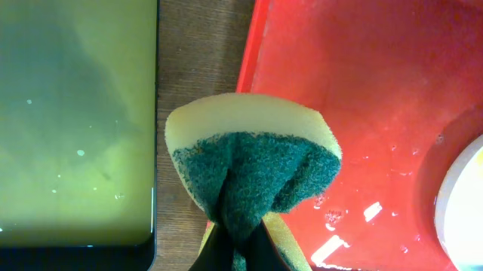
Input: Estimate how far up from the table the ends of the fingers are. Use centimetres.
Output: 12.0cm.
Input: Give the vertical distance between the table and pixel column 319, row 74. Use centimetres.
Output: 0.0cm.
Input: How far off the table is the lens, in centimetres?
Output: 20.7cm.
